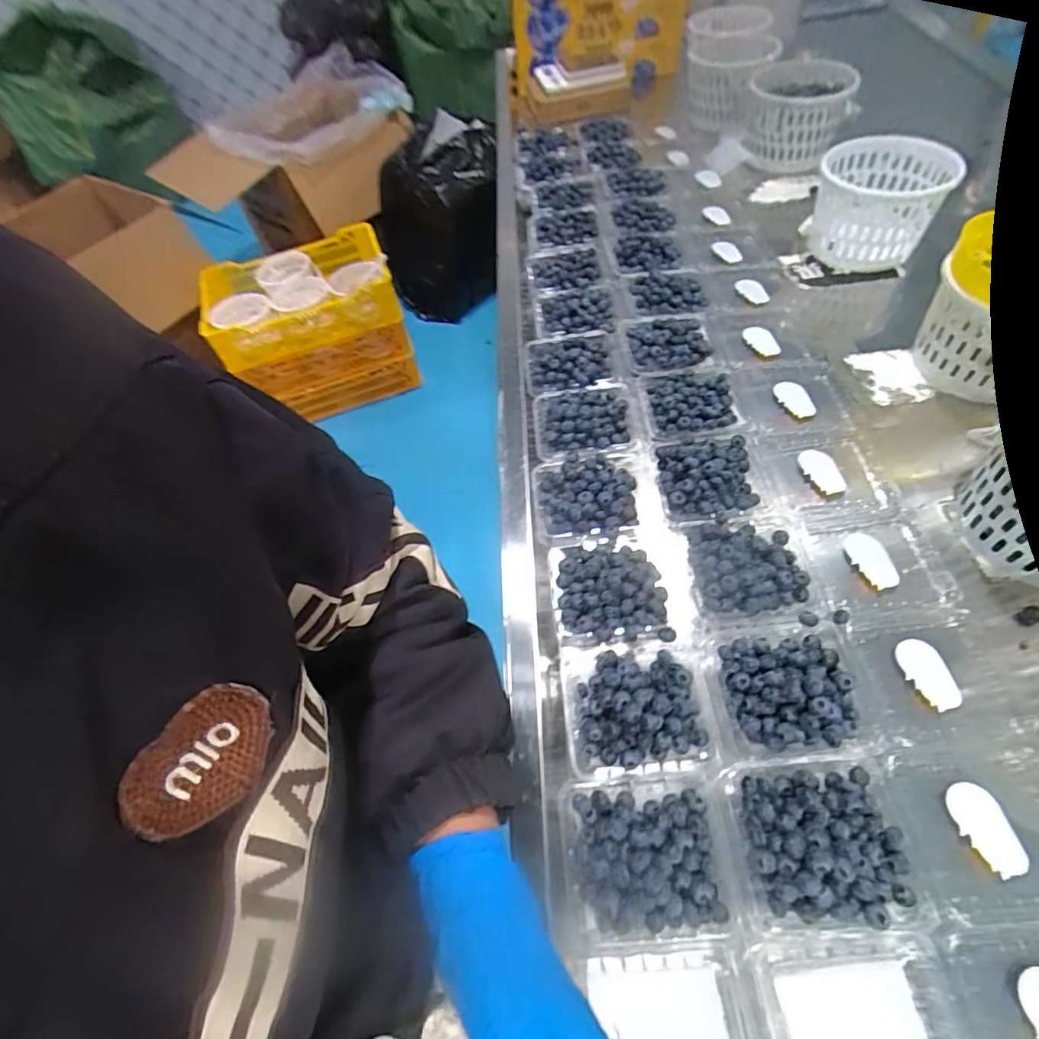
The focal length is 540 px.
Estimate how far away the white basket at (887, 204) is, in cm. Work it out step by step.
Opposite edges: (819, 173), (967, 173)
Actual size ≈ 23.0 cm
Size in pixels = 967 − 819 = 148 px
Depth = focal length × actual size / size in pixels = 540 × 23.0 / 148 = 83.9 cm
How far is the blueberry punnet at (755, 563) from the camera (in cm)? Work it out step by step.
Opposite edges: (692, 573), (807, 573)
Actual size ≈ 11.3 cm
Size in pixels = 807 − 692 = 115 px
Depth = focal length × actual size / size in pixels = 540 × 11.3 / 115 = 53.1 cm
